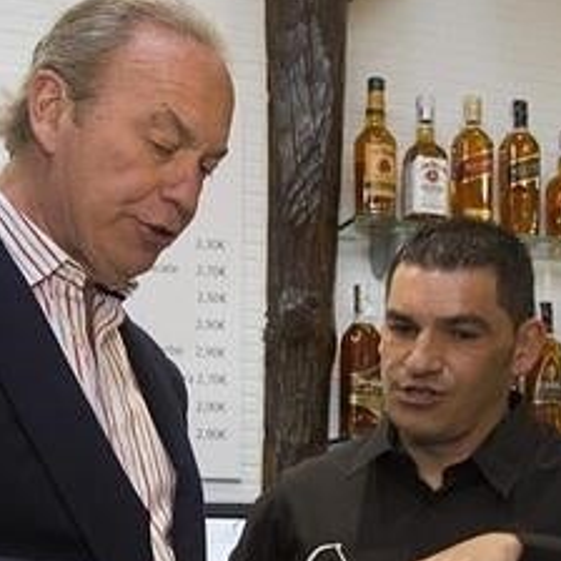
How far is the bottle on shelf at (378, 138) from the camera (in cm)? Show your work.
Edge pixels: (375, 75), (375, 217)
Physical size ≈ 32.8 cm
Apparent size = 217 - 75 = 142 px
Focal length ≈ 1320 px
Distance = focal length * physical size / apparent size = 1320 * 32.8 / 142 = 304.9 cm
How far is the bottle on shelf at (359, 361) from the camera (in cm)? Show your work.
Edge pixels: (357, 284), (360, 435)
Physical size ≈ 34.6 cm
Apparent size = sqrt((360 - 357)^2 + (435 - 284)^2) = 151 px
Distance = focal length * physical size / apparent size = 1320 * 34.6 / 151 = 302.5 cm
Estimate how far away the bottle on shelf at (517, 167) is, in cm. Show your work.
Edge pixels: (519, 98), (519, 235)
Physical size ≈ 33.2 cm
Apparent size = 235 - 98 = 137 px
Distance = focal length * physical size / apparent size = 1320 * 33.2 / 137 = 319.9 cm
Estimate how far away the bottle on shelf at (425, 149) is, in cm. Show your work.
Edge pixels: (424, 95), (423, 218)
Physical size ≈ 28.3 cm
Apparent size = sqrt((424 - 423)^2 + (218 - 95)^2) = 123 px
Distance = focal length * physical size / apparent size = 1320 * 28.3 / 123 = 303.7 cm
